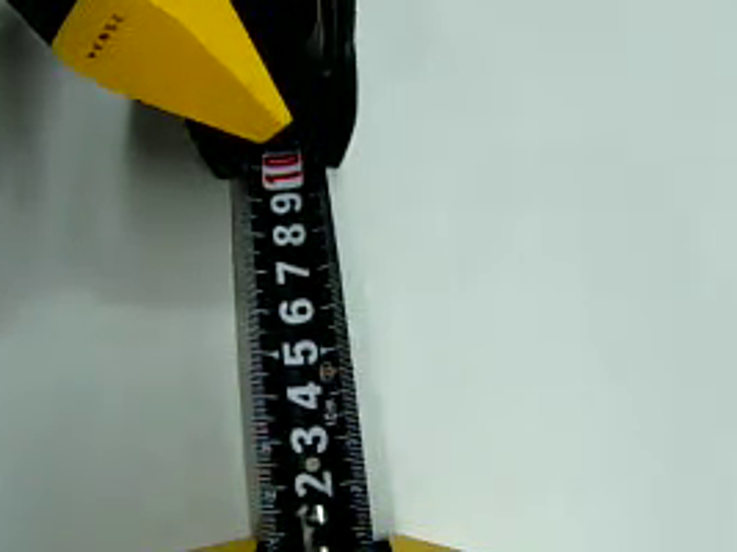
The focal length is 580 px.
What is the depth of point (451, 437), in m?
0.13
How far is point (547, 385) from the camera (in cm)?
13.7
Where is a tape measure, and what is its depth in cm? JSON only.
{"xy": [302, 415], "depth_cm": 11.6}
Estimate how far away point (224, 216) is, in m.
0.16
